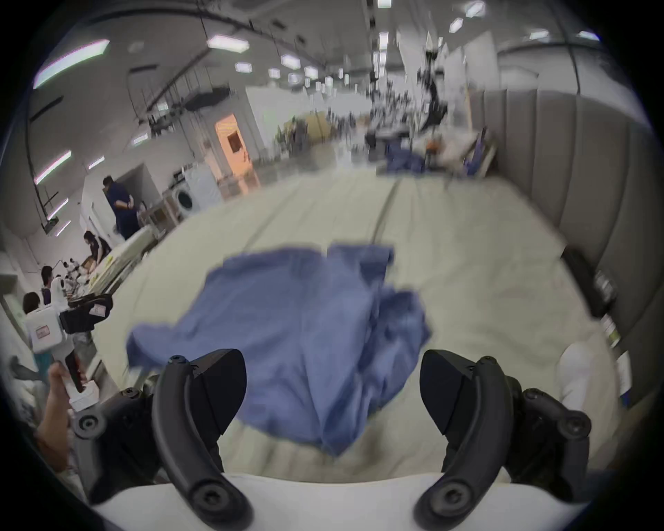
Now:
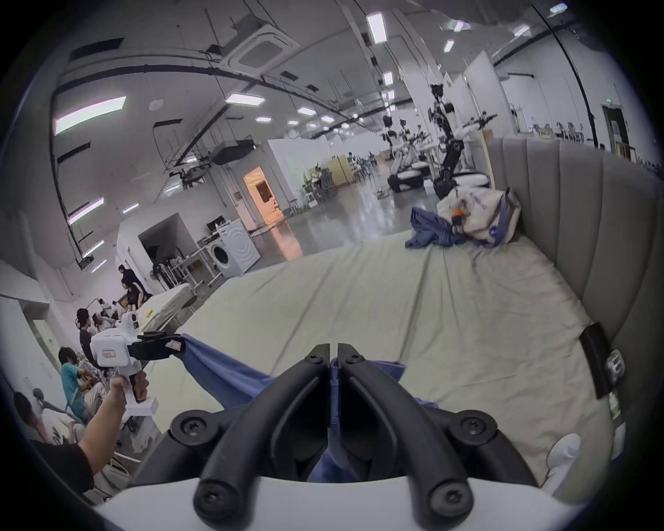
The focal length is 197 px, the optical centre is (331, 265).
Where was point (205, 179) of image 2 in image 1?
[174, 127]
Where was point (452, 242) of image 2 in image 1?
[425, 169]
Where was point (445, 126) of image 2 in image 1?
[432, 88]
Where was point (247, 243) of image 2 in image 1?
[212, 189]
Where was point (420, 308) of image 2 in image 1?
[388, 214]
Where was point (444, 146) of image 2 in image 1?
[427, 107]
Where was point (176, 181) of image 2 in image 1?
[145, 130]
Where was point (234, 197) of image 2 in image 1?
[204, 146]
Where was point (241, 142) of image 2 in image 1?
[217, 90]
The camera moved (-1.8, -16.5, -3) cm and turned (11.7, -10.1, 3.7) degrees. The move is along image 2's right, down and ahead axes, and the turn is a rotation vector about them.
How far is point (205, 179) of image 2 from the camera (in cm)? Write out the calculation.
Match in image 1: (174, 127)
Lens distortion: too large to triangulate
Estimated depth ≈ 655.1 cm
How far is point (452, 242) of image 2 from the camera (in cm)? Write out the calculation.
Match in image 1: (425, 169)
Lens distortion: too large to triangulate
Estimated depth ≈ 66.9 cm
